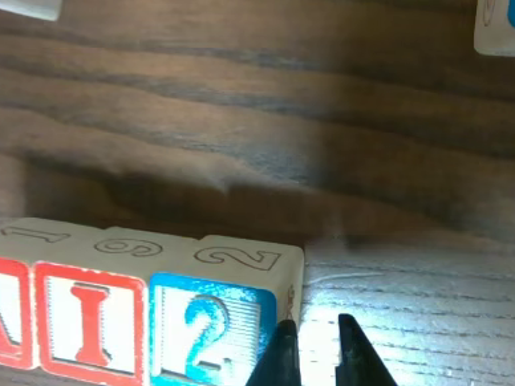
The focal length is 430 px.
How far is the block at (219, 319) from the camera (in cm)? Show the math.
Real size ≈ 2.8 cm
Opposite edges: (151, 310), (276, 327)
Apparent size = sqrt((276 - 151)^2 + (327 - 310)^2) = 126 px
Distance from the camera = focal length * real size / apparent size = 430 * 2.8 / 126 = 9.6 cm
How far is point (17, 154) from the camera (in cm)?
12.9
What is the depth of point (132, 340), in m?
0.097
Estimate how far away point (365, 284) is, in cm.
11.7
